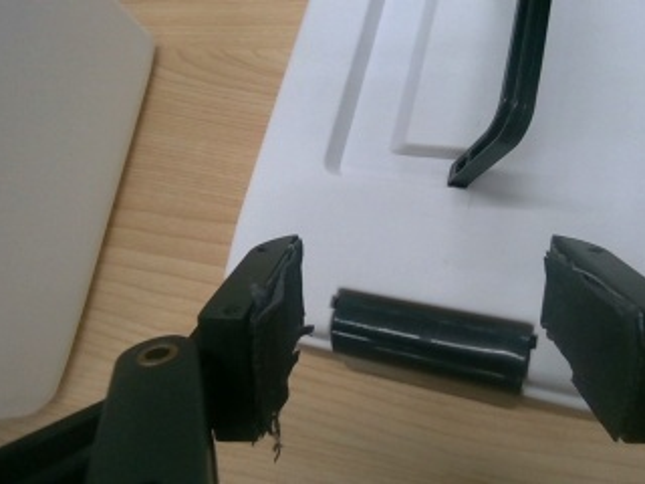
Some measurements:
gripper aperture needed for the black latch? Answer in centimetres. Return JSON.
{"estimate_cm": 2.2}
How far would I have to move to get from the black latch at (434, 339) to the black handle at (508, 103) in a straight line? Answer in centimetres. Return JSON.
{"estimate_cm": 7.7}
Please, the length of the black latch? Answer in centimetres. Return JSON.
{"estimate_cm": 6.8}
